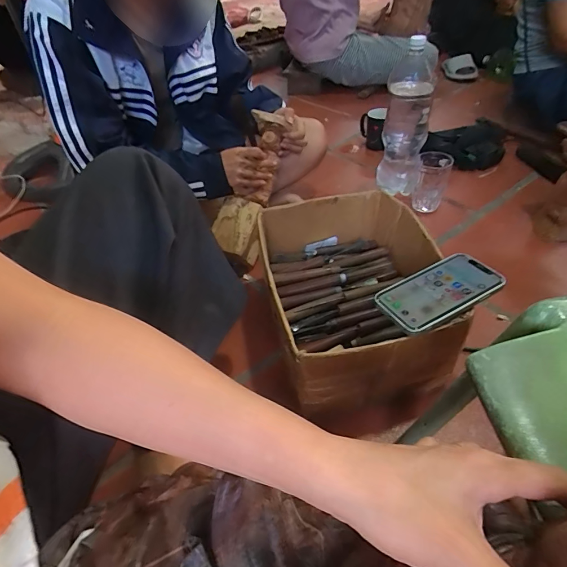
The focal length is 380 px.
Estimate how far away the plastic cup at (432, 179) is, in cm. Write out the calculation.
Edges: (438, 152), (424, 213)
Real span across the line of sight ~ 14.3 cm
Span in pixels = sqrt((438 - 424)**2 + (213 - 152)**2) = 63 px
Distance = focal length * real span / span in pixels = 380 * 14.3 / 63 = 86.3 cm
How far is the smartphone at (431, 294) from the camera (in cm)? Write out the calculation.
Edges: (391, 319), (491, 268)
Real span across the line of sight ~ 13.8 cm
Span in pixels = sqrt((491 - 391)**2 + (319 - 268)**2) = 112 px
Distance = focal length * real span / span in pixels = 380 * 13.8 / 112 = 46.8 cm
